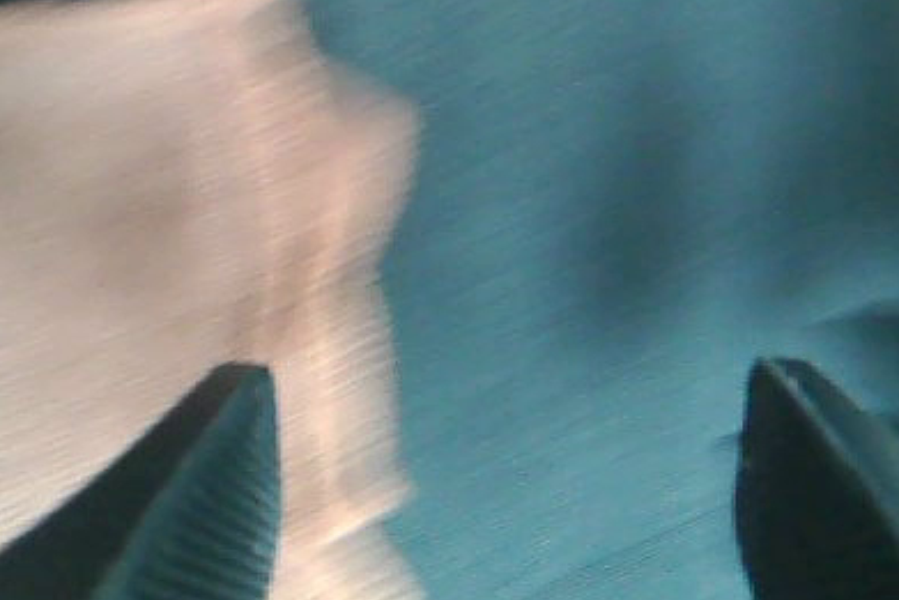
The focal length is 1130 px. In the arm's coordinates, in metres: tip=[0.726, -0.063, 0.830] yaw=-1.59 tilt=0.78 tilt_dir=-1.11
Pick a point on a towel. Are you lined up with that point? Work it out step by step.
Towel: at (31, 288)
Where the gripper would land if it went straight down: (119, 313)
Gap right in the image ~ -0.014 m
Gap up in the image ~ 0.006 m
Image right, in the arm's axes = (cos(yaw), sin(yaw)) = (cos(-1.59), sin(-1.59)) = (-0.019, -1.000)
Image up, in the arm's axes = (-sin(yaw), cos(yaw)) = (1.000, -0.019)
Move = gap right * image right + gap up * image up = -0.014 * (-0.019, -1.000) + 0.006 * (1.000, -0.019) = (0.006, 0.014) m
Goal = tip + move = (0.726, -0.063) + (0.006, 0.014) = (0.732, -0.049) m
Length of the move = sqrt(0.006**2 + 0.014**2) = 0.015 m
Lined up (within 0.02 m)? 0.015 < 0.02, so yes
